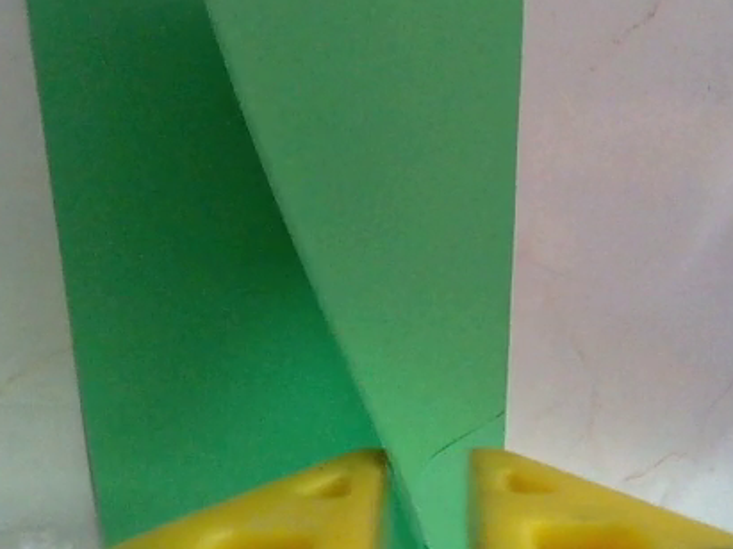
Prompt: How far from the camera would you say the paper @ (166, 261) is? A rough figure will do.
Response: 0.11 m

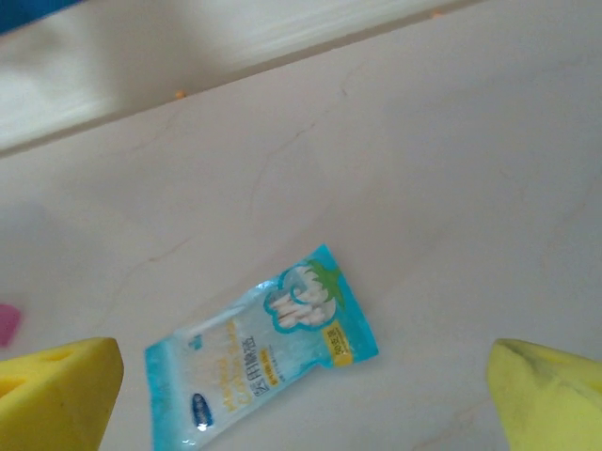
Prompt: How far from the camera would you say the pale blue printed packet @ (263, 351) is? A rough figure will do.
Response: 0.25 m

